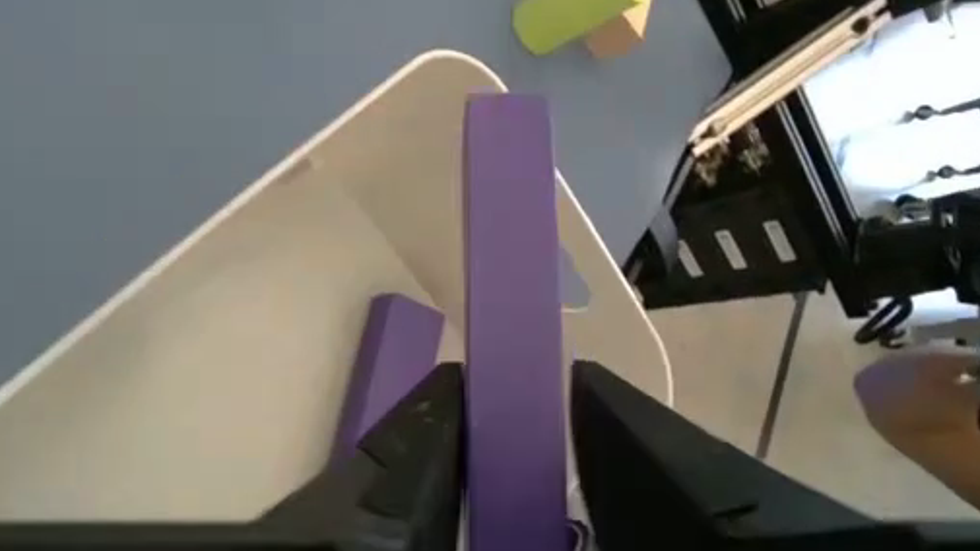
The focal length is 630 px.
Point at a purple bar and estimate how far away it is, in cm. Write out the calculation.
Position in the image: (509, 282)
Edge pixels: (466, 353), (561, 350)
Apparent size = sqrt((561 - 466)^2 + (353 - 350)^2) = 95 px
True size ≈ 1.4 cm
Depth = focal length * true size / apparent size = 630 * 1.4 / 95 = 9.3 cm
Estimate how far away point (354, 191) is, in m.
0.219
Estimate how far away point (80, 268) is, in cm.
16.4
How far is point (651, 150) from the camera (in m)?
0.373
